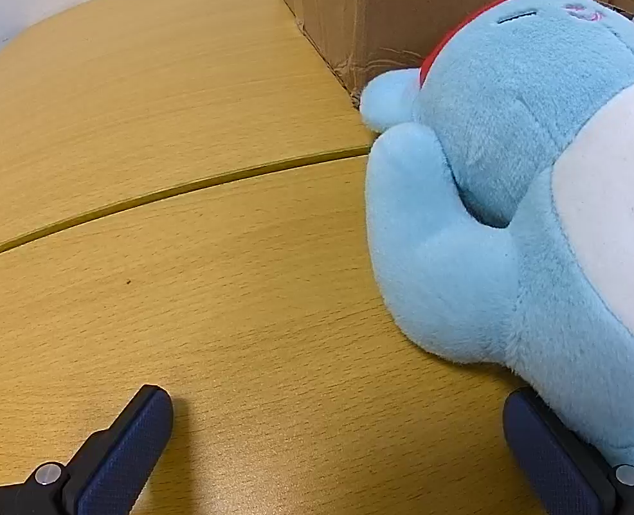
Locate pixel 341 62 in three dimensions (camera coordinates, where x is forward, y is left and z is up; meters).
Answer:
(0.218, -0.013, 0.117)

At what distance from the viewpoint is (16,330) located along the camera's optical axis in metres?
0.129

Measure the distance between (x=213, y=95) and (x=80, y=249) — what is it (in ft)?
0.417

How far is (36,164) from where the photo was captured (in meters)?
0.200

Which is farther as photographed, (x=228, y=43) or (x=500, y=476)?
(x=228, y=43)

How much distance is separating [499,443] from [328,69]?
234mm

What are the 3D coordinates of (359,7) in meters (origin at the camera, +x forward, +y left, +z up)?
(0.172, -0.020, 0.127)

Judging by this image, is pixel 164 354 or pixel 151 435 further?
pixel 164 354

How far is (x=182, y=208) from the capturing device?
0.165 meters

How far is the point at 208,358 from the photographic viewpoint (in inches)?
4.81

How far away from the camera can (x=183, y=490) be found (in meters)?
0.098

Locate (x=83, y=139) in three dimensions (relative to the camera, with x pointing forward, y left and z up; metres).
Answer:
(0.210, 0.147, 0.075)

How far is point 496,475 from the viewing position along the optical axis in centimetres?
9.7

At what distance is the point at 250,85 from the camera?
23.2cm

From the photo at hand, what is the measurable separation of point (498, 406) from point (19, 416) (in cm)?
16.9

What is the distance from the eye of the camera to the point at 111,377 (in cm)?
11.8

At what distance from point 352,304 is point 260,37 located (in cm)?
26.1

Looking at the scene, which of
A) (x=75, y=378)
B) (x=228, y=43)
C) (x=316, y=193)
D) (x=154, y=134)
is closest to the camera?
(x=75, y=378)

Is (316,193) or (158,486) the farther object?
(316,193)

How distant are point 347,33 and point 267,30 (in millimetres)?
143

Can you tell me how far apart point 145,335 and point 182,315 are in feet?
0.051

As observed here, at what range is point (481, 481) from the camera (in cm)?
9.7

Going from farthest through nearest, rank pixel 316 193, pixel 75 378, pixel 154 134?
pixel 154 134
pixel 316 193
pixel 75 378
